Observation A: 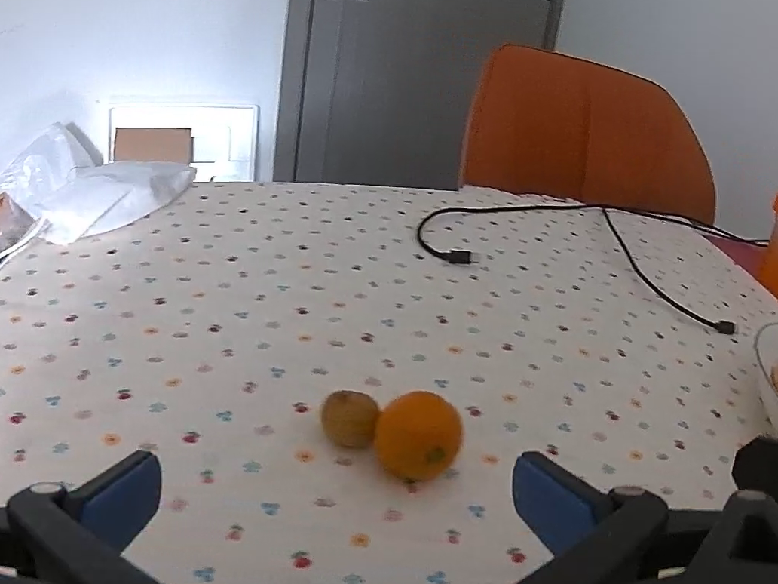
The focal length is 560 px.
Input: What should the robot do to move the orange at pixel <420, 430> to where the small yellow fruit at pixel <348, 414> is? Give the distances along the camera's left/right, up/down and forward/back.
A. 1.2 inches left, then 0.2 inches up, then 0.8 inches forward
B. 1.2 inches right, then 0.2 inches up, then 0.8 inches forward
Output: A
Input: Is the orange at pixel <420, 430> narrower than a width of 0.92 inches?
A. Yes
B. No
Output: B
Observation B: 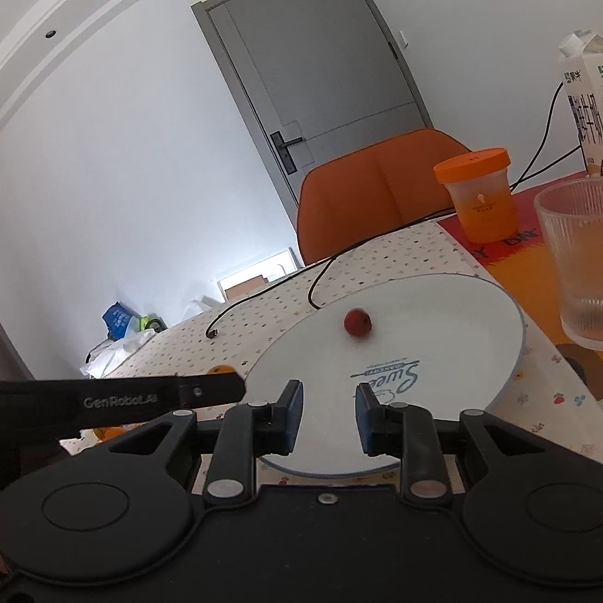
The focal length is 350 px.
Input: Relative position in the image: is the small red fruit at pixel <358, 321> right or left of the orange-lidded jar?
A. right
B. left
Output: B
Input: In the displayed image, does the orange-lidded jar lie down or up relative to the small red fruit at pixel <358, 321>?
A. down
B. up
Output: B
